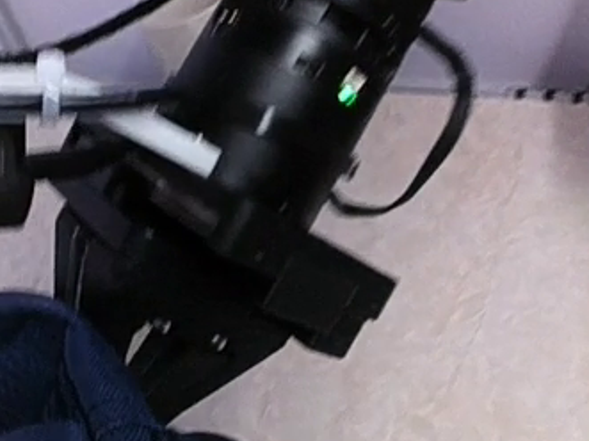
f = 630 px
Q: What's the distance from my viewpoint to point (410,297) (centimeters)?
A: 44.8 centimeters
Q: Guess how far point (175,301) is from the lens. Use centimeters.
A: 15.8 centimeters
Q: how far away is point (431,368) from the camera in this shot
Use centimeters.
A: 40.6 centimeters
Q: Depth of point (148,251) from the viewer (centimeters)?
A: 14.7 centimeters
Q: how far apart point (588,285) and point (431,368)
Use centimeters.
A: 13.3 centimeters
